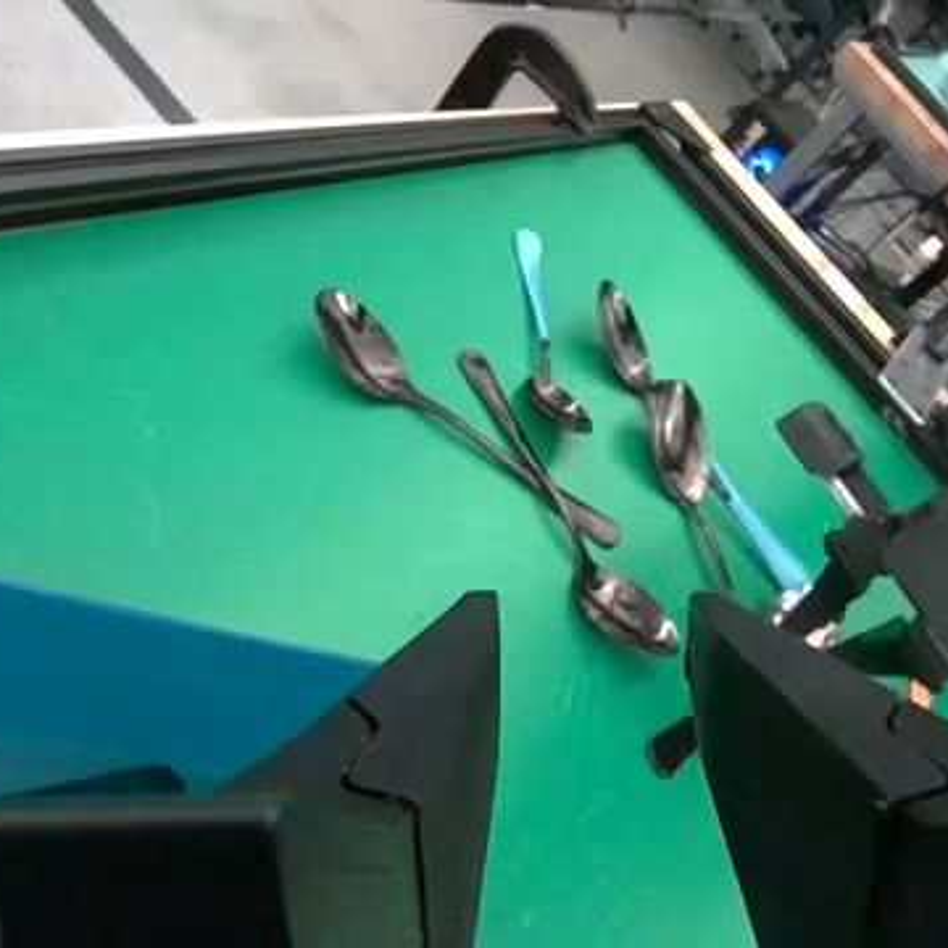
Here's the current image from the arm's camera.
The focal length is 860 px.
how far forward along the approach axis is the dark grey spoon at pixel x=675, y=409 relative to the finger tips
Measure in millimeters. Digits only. 342
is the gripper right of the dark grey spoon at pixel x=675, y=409 Nope
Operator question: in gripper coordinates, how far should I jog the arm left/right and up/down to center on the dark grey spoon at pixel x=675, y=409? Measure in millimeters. right by 72; down by 63
